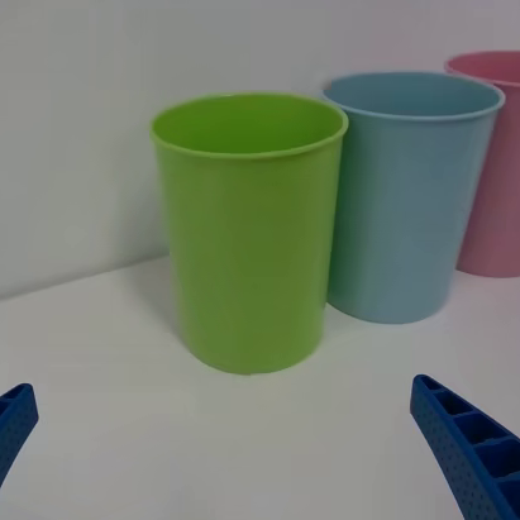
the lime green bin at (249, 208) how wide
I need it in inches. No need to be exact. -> ~5 inches
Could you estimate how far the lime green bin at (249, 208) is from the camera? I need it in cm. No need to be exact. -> ~37 centimetres
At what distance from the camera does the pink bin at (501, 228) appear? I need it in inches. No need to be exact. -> ~21 inches
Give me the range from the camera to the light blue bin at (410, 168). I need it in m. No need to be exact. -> ~0.42 metres
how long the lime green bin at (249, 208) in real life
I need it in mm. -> ~264 millimetres
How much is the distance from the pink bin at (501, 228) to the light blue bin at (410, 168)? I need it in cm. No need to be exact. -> ~20 centimetres
